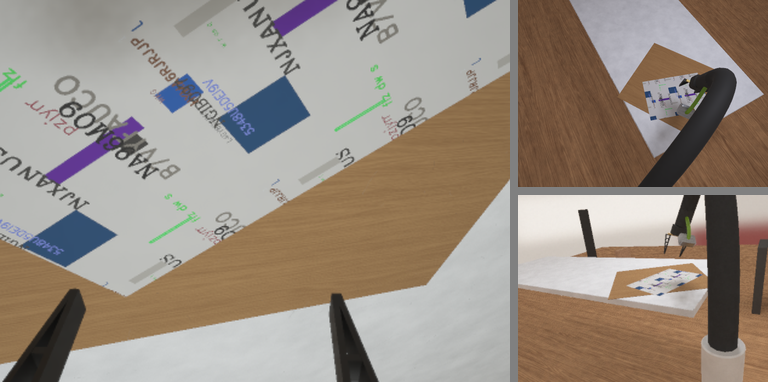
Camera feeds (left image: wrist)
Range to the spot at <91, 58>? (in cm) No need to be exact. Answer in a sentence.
Measured from the camera, the spot at <91, 58> is 19 centimeters away.
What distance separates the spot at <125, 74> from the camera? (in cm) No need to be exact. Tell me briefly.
The spot at <125, 74> is at a depth of 20 centimeters.
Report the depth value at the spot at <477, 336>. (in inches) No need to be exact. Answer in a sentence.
In this image, the depth of the spot at <477, 336> is roughly 27 inches.
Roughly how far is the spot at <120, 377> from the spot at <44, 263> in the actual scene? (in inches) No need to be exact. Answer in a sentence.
In the real scene, the spot at <120, 377> and the spot at <44, 263> are separated by 8 inches, point to point.
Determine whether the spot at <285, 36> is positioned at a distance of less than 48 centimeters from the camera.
yes
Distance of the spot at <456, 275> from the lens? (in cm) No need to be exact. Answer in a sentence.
Measured from the camera, the spot at <456, 275> is 49 centimeters away.
